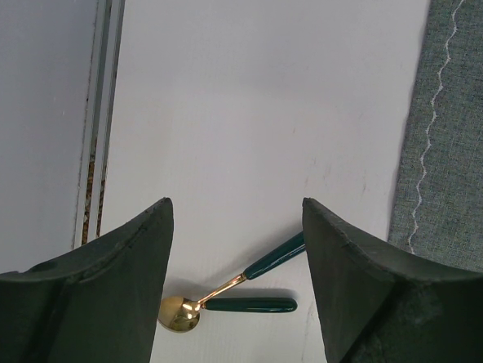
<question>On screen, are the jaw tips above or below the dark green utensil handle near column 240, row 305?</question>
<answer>Above.</answer>
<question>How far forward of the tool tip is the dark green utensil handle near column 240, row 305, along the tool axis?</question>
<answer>0.9 centimeters.</answer>
